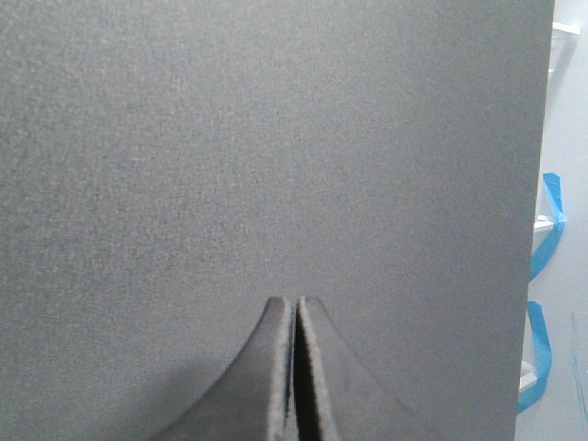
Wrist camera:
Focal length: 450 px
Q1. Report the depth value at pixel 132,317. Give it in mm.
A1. Depth: 186 millimeters.

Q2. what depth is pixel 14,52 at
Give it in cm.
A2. 16.0 centimeters, roughly.

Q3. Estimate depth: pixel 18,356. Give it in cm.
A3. Somewhere near 16.6 centimeters.

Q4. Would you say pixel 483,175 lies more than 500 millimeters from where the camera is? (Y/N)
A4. N

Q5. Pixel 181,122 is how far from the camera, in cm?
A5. I'd say 19.1 centimeters.

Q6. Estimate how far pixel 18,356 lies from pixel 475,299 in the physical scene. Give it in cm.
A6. Approximately 26.3 centimeters.

